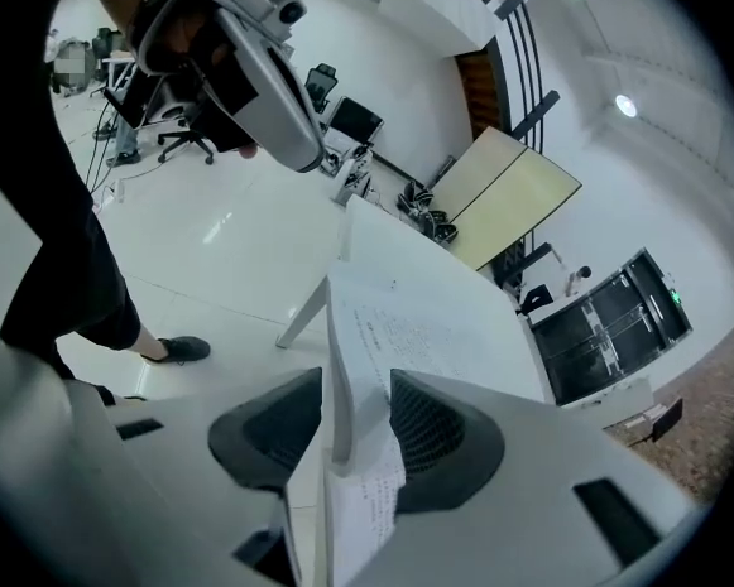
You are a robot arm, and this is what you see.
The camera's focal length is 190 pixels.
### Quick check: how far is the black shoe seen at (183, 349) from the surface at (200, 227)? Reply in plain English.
The surface at (200, 227) lies at a distance from the black shoe seen at (183, 349) of about 0.745 m.

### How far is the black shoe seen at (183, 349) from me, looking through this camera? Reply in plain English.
The image puts the black shoe seen at (183, 349) at a depth of 0.491 m.

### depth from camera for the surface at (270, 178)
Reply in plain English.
The surface at (270, 178) lies at roughly 1.381 m from the camera.

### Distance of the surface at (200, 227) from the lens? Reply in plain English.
From the lens, the surface at (200, 227) is about 0.831 m away.

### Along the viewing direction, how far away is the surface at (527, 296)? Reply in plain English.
The depth of the surface at (527, 296) is 3.019 m.

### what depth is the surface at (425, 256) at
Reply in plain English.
Seen from the camera, the surface at (425, 256) lies at a depth of 0.340 m.

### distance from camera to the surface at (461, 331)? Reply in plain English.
In this image, the depth of the surface at (461, 331) is roughly 0.281 m.

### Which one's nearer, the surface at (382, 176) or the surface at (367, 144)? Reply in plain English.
Weighing the surface at (382, 176) against the surface at (367, 144) for camera distance, the nearer is the surface at (367, 144).

